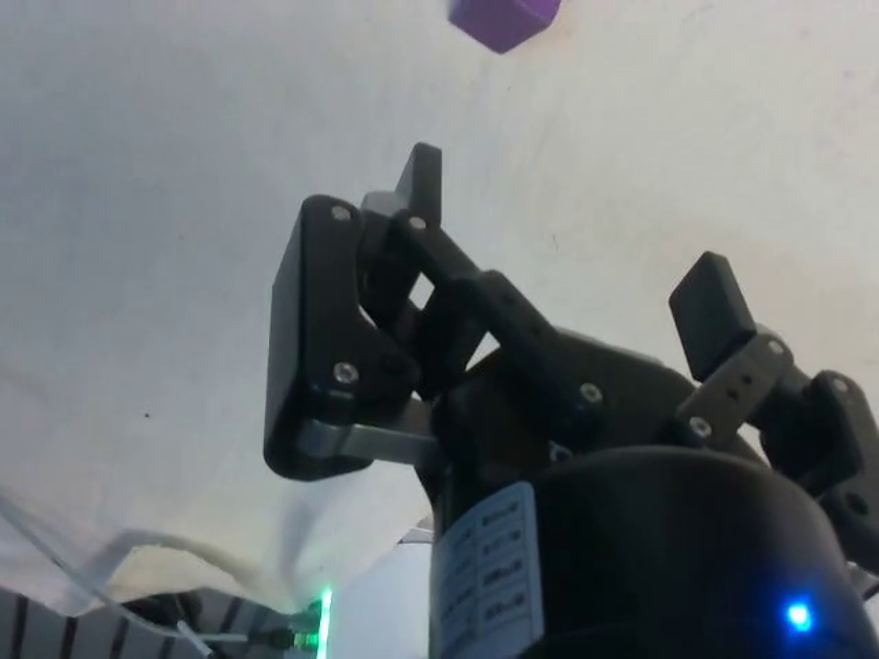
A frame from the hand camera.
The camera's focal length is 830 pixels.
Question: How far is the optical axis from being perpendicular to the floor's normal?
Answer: 50 deg

